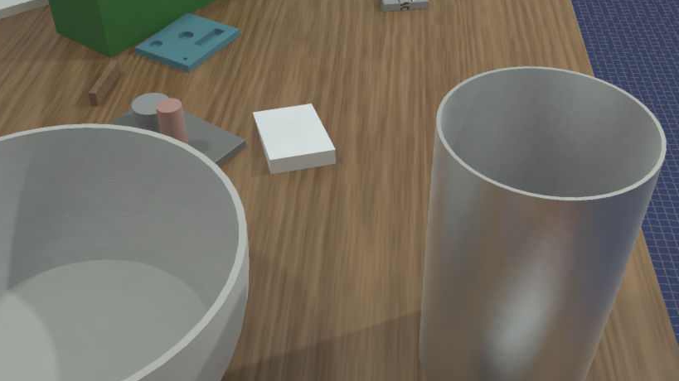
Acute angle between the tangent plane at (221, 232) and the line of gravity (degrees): 10
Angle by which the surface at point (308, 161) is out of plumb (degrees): 0
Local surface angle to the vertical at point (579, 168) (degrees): 1
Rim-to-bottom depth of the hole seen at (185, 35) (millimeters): 6
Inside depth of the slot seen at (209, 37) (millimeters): 6
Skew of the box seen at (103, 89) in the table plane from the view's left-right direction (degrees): 81
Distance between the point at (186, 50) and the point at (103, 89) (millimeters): 100
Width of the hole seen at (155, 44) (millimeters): 14
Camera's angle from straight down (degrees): 49
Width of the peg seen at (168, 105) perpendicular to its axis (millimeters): 22
